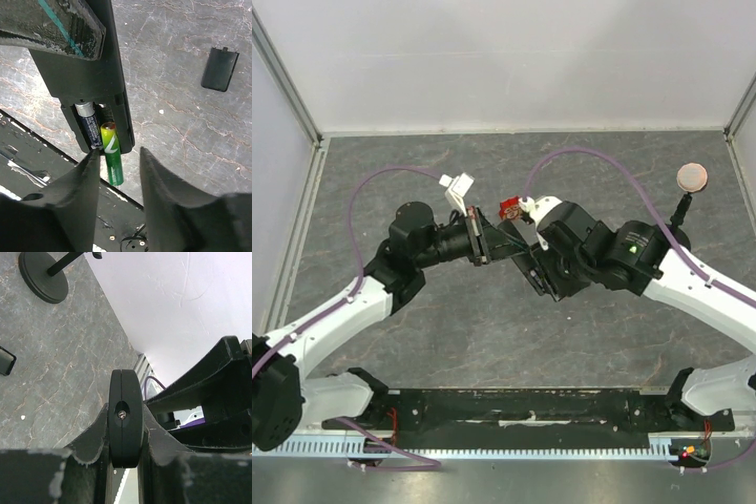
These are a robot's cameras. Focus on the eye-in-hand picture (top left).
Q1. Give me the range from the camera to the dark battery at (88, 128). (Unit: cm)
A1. Close to 13.4 cm.

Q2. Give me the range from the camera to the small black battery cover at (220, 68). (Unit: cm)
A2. Close to 32.4 cm.

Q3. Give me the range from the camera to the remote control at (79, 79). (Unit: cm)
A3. Close to 10.4 cm.

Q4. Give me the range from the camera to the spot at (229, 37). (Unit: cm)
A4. Close to 31.6 cm.

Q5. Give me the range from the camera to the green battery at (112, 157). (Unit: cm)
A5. Close to 14.3 cm.

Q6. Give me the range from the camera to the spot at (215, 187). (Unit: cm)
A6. Close to 38.0 cm.

